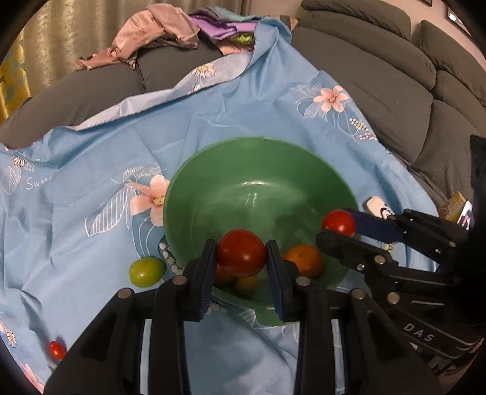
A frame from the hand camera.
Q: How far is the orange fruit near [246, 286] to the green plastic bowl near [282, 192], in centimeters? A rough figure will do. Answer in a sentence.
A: I'd say 15 centimetres.
